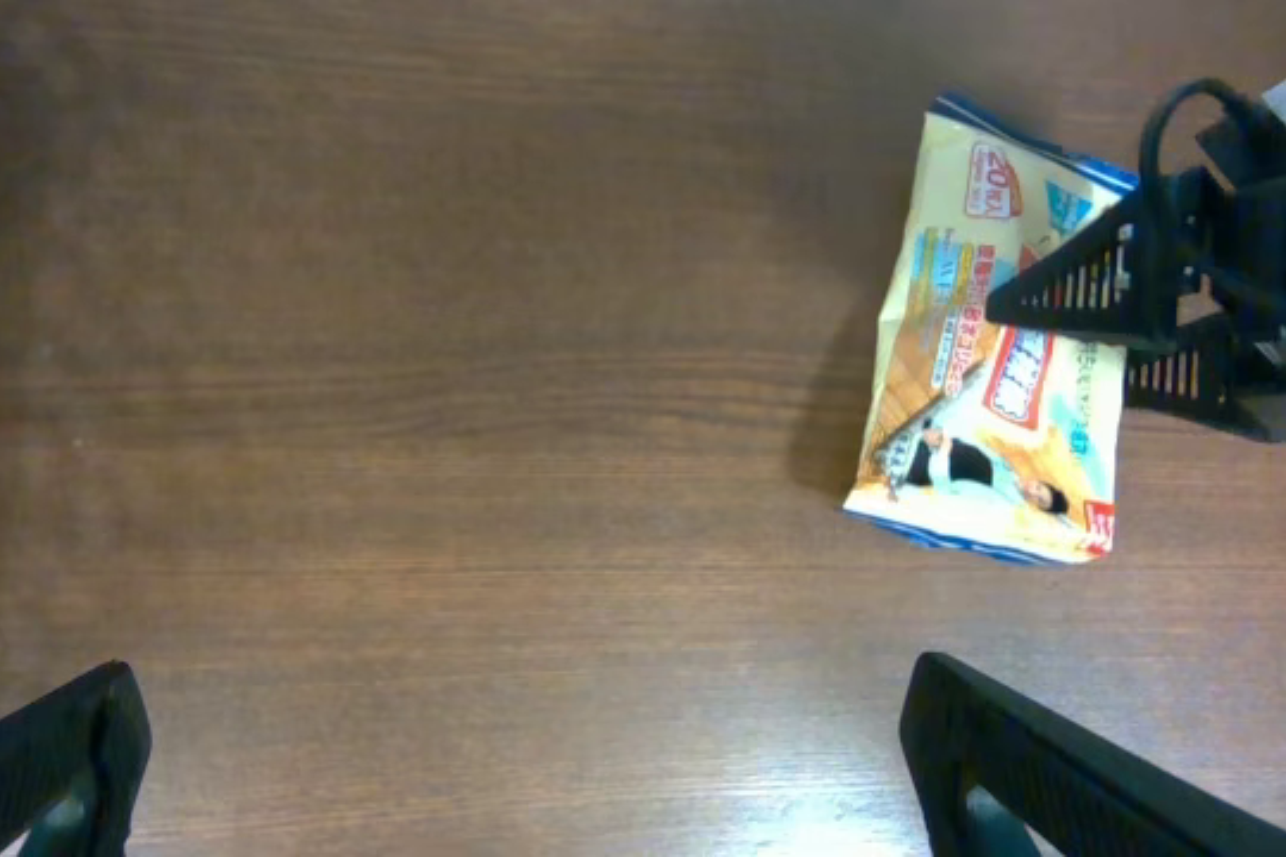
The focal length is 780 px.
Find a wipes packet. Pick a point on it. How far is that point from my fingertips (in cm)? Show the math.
Where the fingertips would meet: pixel (522, 704), depth ~ 9.5 cm
Wipes packet: pixel (987, 467), depth ~ 35.0 cm
Ahead = object depth - fingertip depth = 35.0 - 9.5 = 25.5 cm
Right of the fingertips ~ 20.9 cm
Down from the fingertips ~ -1.7 cm
Total distance = sqrt(ahead**2 + right**2 + down**2) = sqrt(25.5**2 + 20.9**2 + (-1.7)**2) = 33.0 cm
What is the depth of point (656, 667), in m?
0.361
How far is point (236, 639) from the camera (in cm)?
33.9
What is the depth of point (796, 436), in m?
0.387
